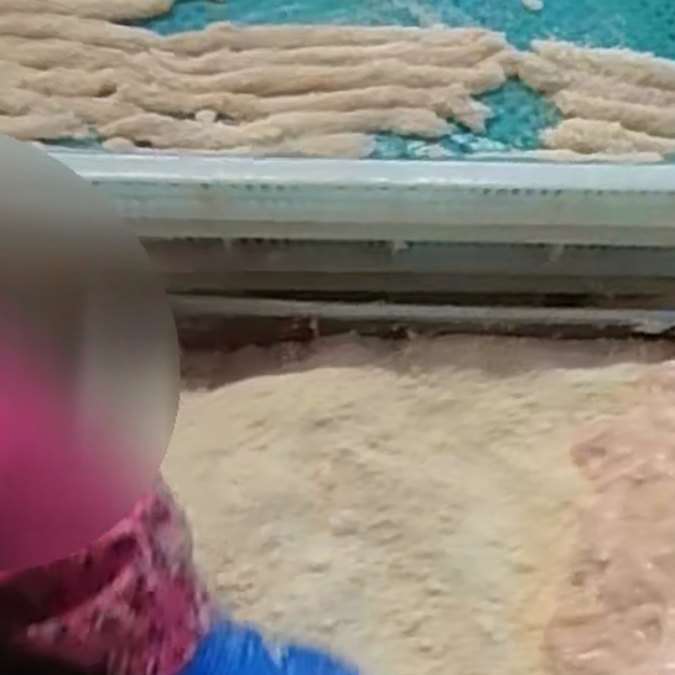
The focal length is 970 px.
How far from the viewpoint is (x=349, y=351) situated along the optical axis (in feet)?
1.941

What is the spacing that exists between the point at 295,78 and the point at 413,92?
7.1 centimetres

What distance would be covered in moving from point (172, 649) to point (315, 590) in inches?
4.56

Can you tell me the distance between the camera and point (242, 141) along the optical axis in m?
0.551

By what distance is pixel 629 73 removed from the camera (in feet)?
1.861

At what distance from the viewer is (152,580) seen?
0.420 metres

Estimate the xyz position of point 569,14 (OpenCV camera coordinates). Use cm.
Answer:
(15.4, -21.5, 61.8)

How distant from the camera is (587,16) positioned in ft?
2.015

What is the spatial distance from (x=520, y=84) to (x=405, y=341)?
17.3cm

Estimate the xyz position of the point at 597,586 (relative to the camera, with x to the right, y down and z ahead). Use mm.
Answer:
(139, 132, 517)

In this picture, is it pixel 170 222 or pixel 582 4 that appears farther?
pixel 582 4

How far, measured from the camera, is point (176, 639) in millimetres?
431

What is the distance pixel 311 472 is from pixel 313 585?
0.206 ft

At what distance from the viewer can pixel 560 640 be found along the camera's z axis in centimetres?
51.6

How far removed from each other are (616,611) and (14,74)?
44.9cm

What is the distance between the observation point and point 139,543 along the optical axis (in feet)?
1.350

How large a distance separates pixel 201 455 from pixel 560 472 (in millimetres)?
205

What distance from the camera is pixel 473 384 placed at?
0.588m

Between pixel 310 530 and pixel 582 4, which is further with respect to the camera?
pixel 582 4

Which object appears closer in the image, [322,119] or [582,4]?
[322,119]

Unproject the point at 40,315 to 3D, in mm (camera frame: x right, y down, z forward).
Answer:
(-171, -15, 585)
